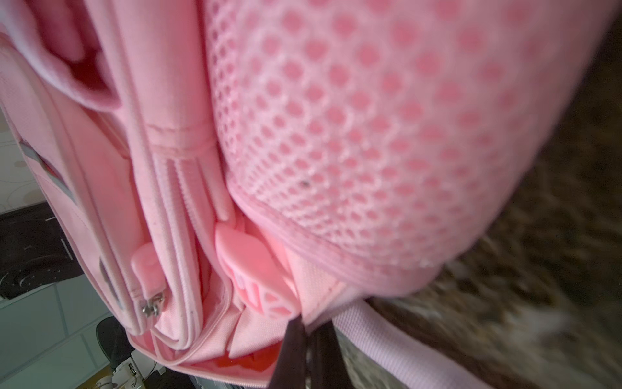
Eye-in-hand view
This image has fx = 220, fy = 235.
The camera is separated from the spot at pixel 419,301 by 77 millimeters.
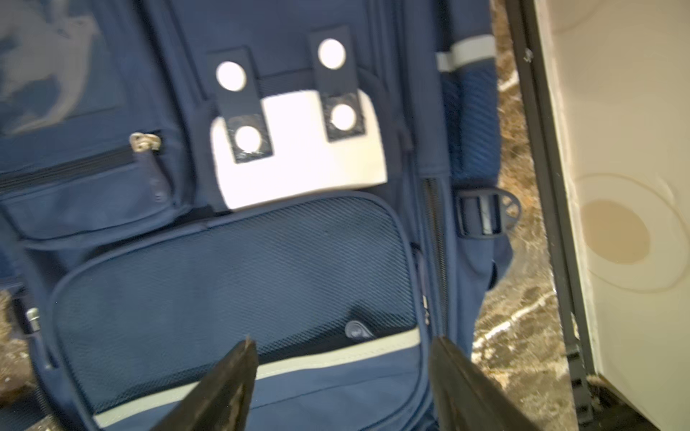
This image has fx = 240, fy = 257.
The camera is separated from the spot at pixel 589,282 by 241 millimeters.
